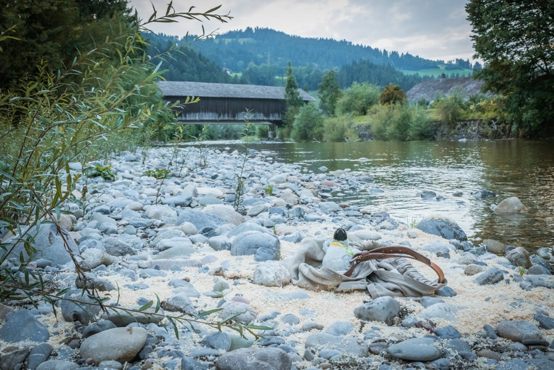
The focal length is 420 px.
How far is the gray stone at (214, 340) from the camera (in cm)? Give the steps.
Endpoints: (202, 340), (231, 343)
Real span ≈ 14.5 cm
Span in the image = √((231 - 202)² + (343 - 340)²) = 29 px
Distance from the camera = focal length · real span / span in the image = 420 · 14.5 / 29 = 210.0 cm
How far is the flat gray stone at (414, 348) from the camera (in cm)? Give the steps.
Endpoints: (386, 350), (442, 350)
Real span ≈ 26.6 cm
Span in the image = 442 - 386 = 56 px
Distance from the camera = focal length · real span / span in the image = 420 · 26.6 / 56 = 199.5 cm
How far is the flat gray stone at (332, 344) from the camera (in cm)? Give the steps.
Endpoints: (305, 339), (368, 348)
Real span ≈ 32.1 cm
Span in the image = √((368 - 305)² + (348 - 339)²) = 64 px
Distance from the camera = focal length · real span / span in the image = 420 · 32.1 / 64 = 210.7 cm
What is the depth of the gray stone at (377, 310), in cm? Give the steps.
Endpoints: (357, 318), (399, 302)
Real span ≈ 26.1 cm
Span in the image = √((399 - 357)² + (318 - 302)²) = 45 px
Distance from the camera = focal length · real span / span in the image = 420 · 26.1 / 45 = 243.6 cm
